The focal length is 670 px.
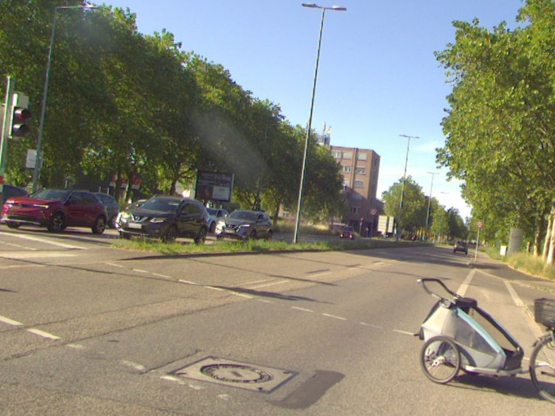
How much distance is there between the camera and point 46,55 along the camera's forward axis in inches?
1776

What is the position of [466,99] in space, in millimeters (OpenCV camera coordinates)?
(9609, -5298, 33068)

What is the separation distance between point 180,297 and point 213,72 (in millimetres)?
65131

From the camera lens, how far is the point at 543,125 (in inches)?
1359

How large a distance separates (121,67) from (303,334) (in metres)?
47.1

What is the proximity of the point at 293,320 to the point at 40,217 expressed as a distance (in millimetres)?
15389

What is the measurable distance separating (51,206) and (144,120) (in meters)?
33.6

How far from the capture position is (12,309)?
8.36m

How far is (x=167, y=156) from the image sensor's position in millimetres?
66519

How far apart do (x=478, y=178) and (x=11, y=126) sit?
39787mm

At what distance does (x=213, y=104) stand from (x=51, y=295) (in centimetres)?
6293

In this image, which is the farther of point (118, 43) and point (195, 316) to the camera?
point (118, 43)

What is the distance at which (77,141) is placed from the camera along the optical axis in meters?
51.7

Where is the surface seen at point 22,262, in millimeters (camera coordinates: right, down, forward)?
(-4614, 982, 13151)

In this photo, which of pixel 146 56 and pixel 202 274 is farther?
pixel 146 56

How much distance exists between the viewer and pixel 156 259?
56.3ft

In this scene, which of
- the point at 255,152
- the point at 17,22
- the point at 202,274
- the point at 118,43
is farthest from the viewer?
the point at 255,152

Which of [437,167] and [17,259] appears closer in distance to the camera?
[17,259]

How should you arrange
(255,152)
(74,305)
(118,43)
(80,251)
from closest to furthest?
(74,305), (80,251), (118,43), (255,152)

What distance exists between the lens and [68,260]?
14458 millimetres

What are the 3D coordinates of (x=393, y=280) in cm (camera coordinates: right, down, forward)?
(371, 222, 2091)

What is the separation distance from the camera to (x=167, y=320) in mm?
8865

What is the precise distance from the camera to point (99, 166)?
206ft
